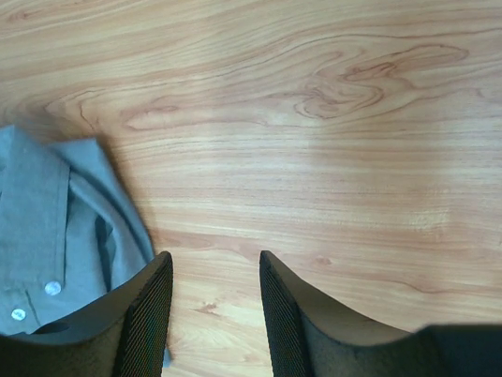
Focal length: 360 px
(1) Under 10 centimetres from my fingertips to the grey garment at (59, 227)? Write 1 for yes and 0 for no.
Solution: 0
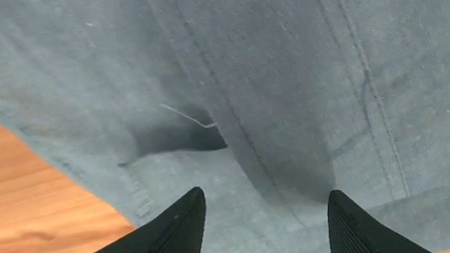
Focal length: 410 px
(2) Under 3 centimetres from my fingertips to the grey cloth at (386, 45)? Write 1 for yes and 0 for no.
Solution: 0
